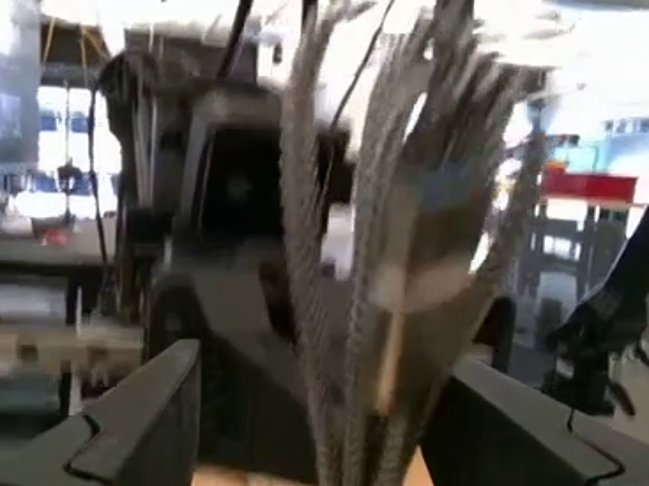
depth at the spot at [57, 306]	6.7 in
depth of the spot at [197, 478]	22.0 in
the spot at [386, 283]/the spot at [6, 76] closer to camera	the spot at [386, 283]
